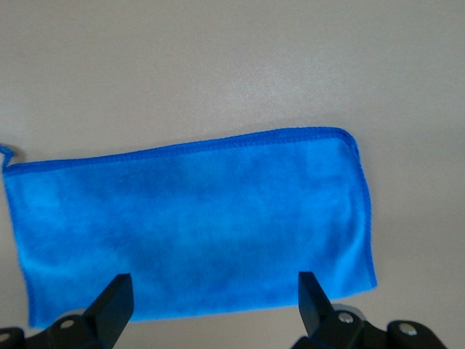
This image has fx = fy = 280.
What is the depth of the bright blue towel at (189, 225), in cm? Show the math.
Real size ~ 30.0 cm
Endpoints: (15, 237), (369, 214)
Apparent size = sqrt((369 - 15)**2 + (237 - 214)**2) = 355 px
Distance from the camera = focal length * real size / apparent size = 280 * 30.0 / 355 = 23.7 cm
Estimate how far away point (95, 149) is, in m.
0.231
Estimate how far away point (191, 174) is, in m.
0.232
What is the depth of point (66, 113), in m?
0.227
